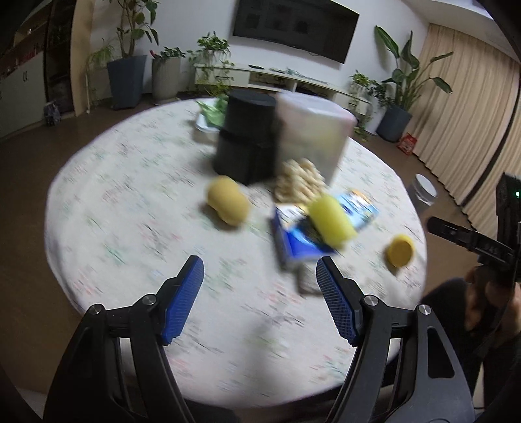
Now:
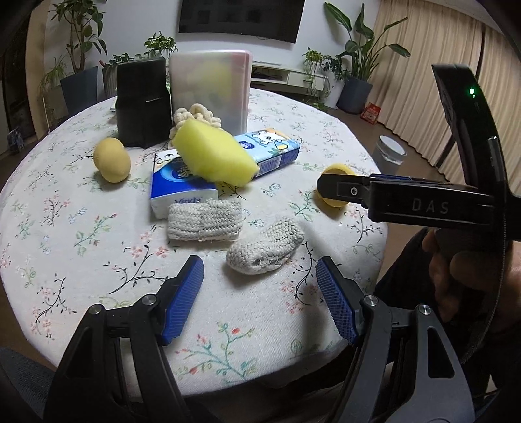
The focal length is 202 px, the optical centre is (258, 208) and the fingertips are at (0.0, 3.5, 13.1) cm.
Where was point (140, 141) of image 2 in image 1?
[243, 178]
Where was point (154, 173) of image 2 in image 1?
[287, 231]
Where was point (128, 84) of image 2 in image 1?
[239, 123]
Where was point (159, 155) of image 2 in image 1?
[281, 210]
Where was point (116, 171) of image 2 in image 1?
[236, 216]
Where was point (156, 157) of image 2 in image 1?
[278, 211]
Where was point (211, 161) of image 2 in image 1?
[340, 235]
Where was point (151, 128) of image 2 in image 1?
[256, 168]
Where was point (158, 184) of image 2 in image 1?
[294, 245]
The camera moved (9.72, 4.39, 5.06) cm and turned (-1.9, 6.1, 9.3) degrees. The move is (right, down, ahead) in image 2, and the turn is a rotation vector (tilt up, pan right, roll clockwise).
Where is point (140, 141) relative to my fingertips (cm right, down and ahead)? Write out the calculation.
Match in image 1: (243, 178)
Lens distortion: too large to triangulate
Depth by eye ≈ 21.9 cm
Right of the camera ≈ -15.3 cm
Down from the camera ≈ -8.7 cm
From the fingertips = (right, down, depth) - fingertips = (-15.3, -8.7, 21.9) - (0.0, 3.5, 13.1) = (-15.3, -12.2, 8.8) cm
Between the fingers? no
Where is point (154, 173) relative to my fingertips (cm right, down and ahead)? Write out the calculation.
Match in image 1: (287, 231)
Lens distortion: too large to triangulate
Depth by eye ≈ 15.1 cm
Right of the camera ≈ -8.7 cm
Down from the camera ≈ -2.9 cm
From the fingertips = (right, down, depth) - fingertips = (-8.7, -2.9, 15.1) - (0.0, 3.5, 13.1) = (-8.7, -6.4, 2.0) cm
Between the fingers? no
